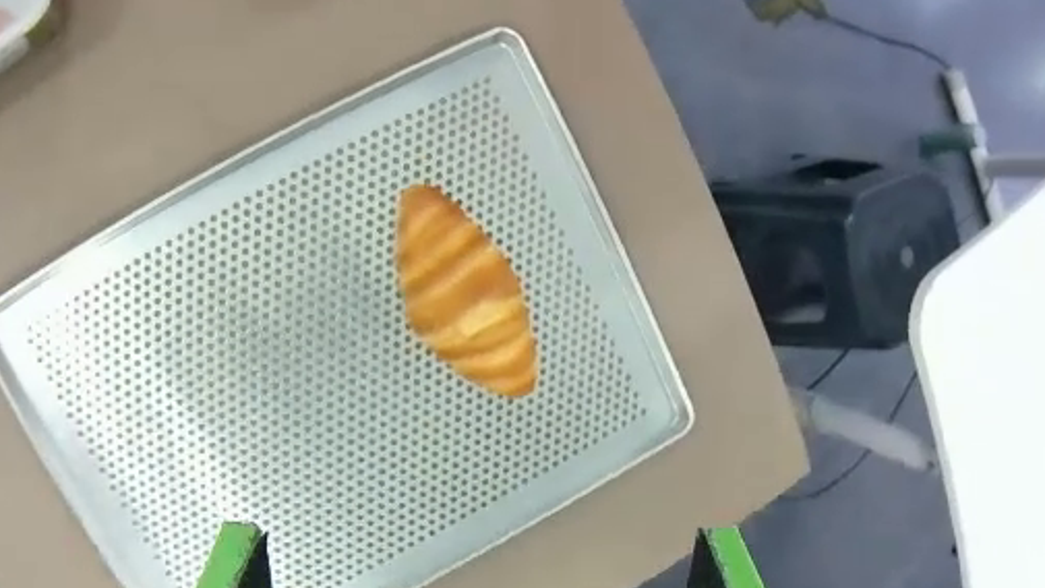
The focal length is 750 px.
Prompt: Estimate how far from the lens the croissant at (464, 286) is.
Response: 43.6 centimeters

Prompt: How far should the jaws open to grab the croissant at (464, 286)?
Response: 6.9 centimeters

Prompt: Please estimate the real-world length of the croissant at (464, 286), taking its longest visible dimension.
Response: 13.2 centimeters

